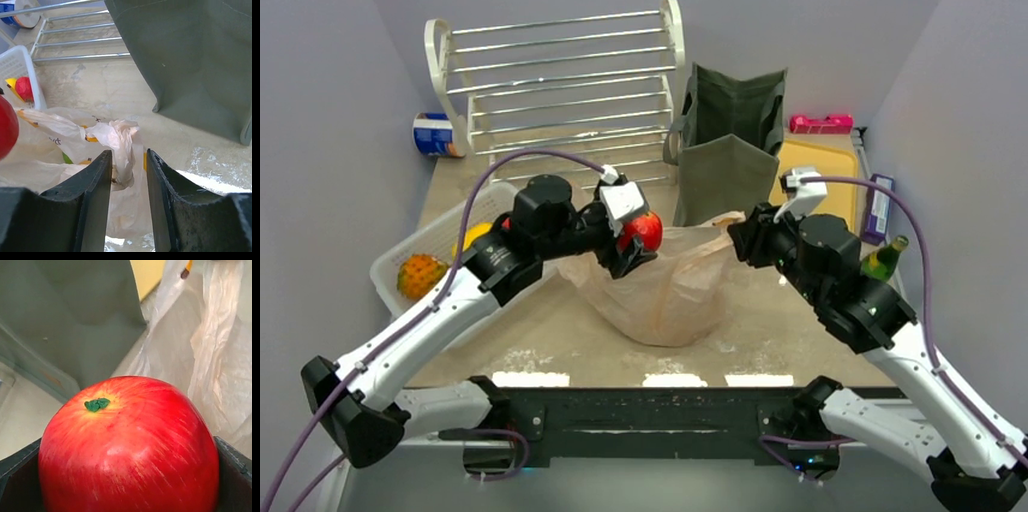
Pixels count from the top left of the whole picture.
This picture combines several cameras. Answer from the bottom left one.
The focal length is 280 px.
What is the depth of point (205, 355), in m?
0.201
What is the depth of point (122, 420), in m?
0.102
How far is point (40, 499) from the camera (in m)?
0.115
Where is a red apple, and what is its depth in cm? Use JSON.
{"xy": [129, 467], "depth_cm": 9.2}
